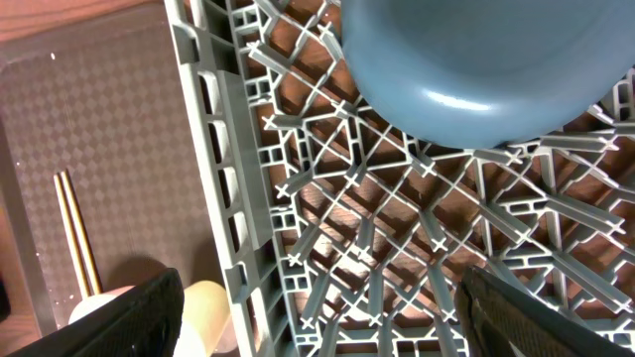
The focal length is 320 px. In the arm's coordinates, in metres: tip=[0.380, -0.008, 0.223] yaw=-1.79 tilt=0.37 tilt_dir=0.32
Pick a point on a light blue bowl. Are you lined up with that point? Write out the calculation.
Light blue bowl: pixel (479, 72)
Going straight down, the gripper lands at: (361, 187)
Offset right in the picture: about 0.074 m
Offset up in the picture: about 0.086 m
Picture right, in the arm's axes = (cos(yaw), sin(yaw)) = (cos(-1.79), sin(-1.79)) = (-0.217, -0.976)
Picture up, in the arm's axes = (-sin(yaw), cos(yaw)) = (0.976, -0.217)
Move = offset right * picture right + offset up * picture up = 0.074 * (-0.217, -0.976) + 0.086 * (0.976, -0.217) = (0.068, -0.091) m
Goal = tip + move = (0.380, -0.008) + (0.068, -0.091) = (0.448, -0.099) m
Length of the move = sqrt(0.068^2 + (-0.091)^2) = 0.114 m
Lined up (within 0.02 m)? 0.114 >= 0.02, so no
